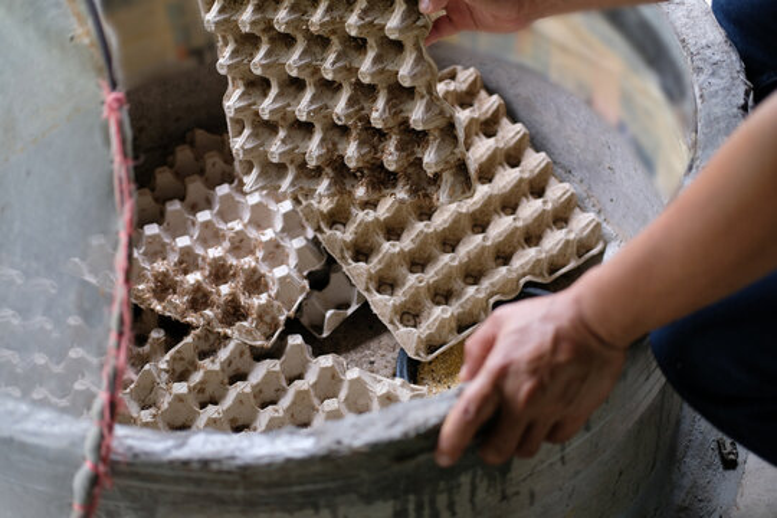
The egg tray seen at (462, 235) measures 0.9 ft across.
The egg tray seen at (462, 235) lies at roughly 5.7 ft from the camera.
